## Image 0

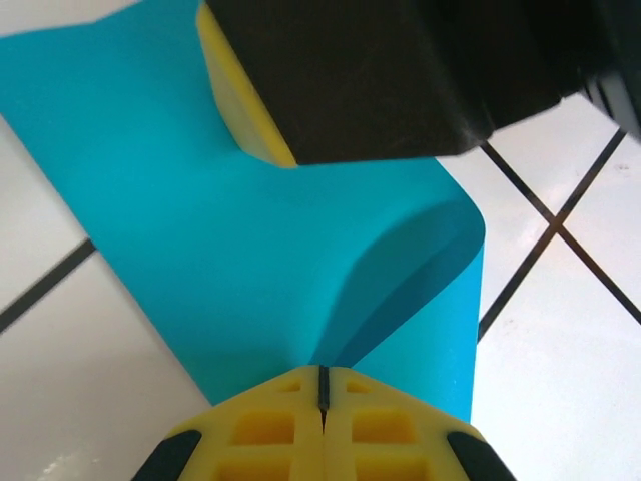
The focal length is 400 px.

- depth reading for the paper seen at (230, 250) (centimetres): 11.0
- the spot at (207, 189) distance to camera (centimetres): 11.0
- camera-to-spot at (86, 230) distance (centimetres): 10.1
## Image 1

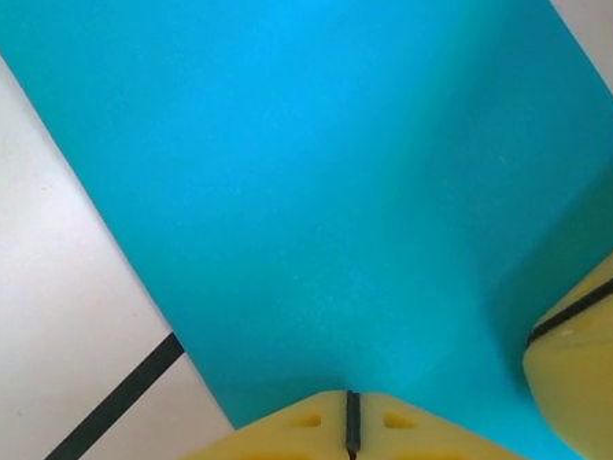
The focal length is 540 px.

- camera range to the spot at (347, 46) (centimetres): 10.3
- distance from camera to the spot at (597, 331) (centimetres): 7.4
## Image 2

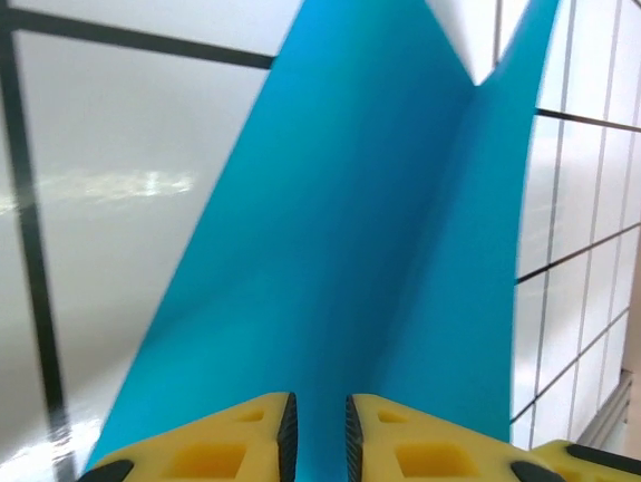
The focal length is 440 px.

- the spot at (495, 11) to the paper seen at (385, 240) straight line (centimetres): 12.8
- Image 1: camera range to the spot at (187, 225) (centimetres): 9.8
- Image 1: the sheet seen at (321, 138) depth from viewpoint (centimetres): 10.1
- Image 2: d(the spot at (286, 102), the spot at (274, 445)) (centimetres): 9.4
